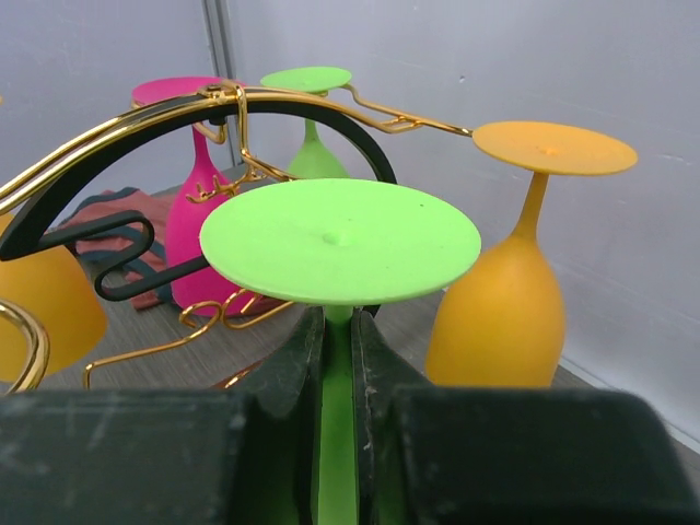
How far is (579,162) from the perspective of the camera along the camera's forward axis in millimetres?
191

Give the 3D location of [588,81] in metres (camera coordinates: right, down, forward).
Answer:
(0.193, -0.146, 0.335)

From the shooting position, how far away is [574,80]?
34.2 centimetres

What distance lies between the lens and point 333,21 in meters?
0.522

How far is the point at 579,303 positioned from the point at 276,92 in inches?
14.08

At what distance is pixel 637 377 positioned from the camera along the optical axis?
0.401m

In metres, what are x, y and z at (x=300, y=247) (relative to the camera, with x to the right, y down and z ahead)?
(-0.011, -0.005, 0.110)

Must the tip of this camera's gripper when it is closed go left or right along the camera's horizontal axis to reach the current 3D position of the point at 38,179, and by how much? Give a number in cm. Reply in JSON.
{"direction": "left", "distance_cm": 11.4}

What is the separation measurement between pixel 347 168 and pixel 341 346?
0.522 m

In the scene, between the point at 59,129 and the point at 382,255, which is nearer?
the point at 382,255

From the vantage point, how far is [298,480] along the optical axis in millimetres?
64

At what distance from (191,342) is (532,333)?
0.351m

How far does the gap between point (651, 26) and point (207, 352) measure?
0.464 m

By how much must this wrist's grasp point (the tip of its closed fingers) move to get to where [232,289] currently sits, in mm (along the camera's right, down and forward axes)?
(-85, -1, 186)

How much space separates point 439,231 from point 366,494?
0.072 metres

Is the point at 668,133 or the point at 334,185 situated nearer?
the point at 334,185

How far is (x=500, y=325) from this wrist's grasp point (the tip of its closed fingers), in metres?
0.129

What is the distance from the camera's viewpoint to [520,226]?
0.778ft

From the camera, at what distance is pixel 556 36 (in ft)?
1.114

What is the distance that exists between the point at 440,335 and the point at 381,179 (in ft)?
0.364

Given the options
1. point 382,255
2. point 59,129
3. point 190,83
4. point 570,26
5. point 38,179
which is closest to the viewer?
point 382,255

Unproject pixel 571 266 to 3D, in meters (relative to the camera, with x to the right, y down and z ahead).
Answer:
(0.218, -0.001, 0.409)

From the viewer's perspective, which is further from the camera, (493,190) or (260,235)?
(493,190)

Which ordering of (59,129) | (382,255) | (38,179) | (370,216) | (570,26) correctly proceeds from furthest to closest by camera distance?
(59,129)
(570,26)
(38,179)
(370,216)
(382,255)

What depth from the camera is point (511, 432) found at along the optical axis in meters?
0.033

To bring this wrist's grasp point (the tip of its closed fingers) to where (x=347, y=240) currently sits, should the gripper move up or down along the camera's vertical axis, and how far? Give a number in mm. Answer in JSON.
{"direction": "up", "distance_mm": 25}

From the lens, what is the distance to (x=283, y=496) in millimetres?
61
